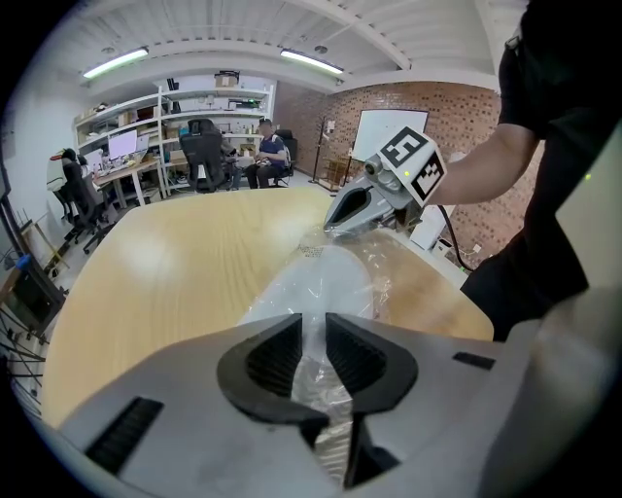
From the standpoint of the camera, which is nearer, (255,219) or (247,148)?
(255,219)

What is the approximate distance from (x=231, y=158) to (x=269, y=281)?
90.17 inches

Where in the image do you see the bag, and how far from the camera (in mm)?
[384,264], 217 mm

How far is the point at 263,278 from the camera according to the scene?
170mm

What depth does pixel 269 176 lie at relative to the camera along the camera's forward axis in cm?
200.9

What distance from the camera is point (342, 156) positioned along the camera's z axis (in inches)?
126.22

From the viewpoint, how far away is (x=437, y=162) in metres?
0.129

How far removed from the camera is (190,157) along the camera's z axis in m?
1.248

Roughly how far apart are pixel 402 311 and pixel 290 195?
402mm

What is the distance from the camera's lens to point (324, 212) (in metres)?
0.355

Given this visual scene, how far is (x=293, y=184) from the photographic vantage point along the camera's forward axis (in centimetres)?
342.0

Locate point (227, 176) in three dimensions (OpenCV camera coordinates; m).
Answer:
(-1.153, -0.916, 1.736)

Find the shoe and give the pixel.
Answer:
(321, 283)

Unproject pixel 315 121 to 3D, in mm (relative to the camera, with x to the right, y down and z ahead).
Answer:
(79, -3692, 3664)

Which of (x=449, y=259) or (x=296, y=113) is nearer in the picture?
(x=449, y=259)

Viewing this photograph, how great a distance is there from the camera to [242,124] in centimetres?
222.3

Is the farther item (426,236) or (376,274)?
(426,236)

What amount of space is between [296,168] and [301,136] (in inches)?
46.17

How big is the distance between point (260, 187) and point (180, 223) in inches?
79.80
